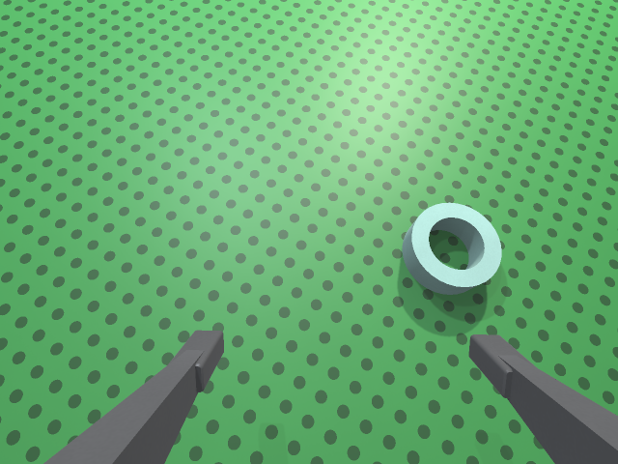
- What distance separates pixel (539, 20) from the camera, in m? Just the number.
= 0.302
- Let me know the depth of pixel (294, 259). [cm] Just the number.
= 20.8
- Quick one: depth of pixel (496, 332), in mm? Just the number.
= 196
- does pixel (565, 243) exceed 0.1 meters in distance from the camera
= Yes
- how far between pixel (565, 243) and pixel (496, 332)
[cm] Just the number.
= 7.9
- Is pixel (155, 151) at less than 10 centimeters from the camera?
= No
